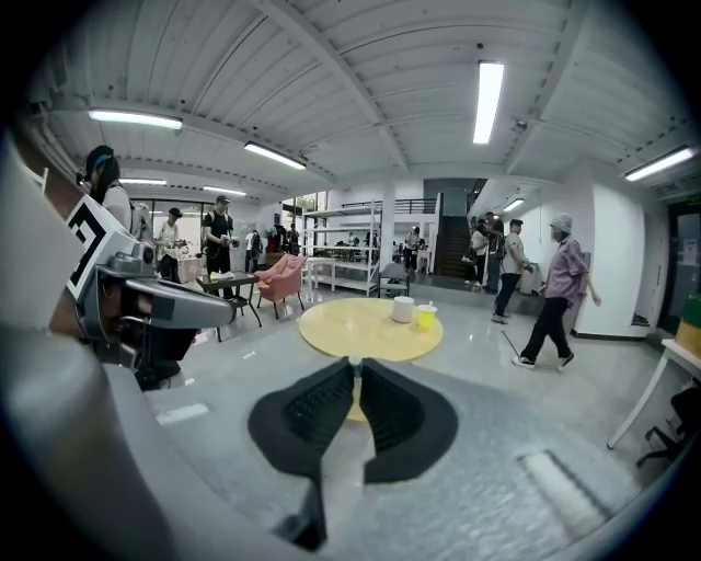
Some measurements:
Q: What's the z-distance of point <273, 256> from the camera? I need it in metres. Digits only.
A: 6.02
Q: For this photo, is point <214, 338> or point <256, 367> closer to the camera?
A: point <256, 367>
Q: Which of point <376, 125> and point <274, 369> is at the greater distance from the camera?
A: point <376, 125>
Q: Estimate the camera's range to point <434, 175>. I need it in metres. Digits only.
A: 3.07
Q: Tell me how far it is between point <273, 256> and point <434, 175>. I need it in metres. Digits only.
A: 5.85
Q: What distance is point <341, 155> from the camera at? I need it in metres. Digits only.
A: 3.06
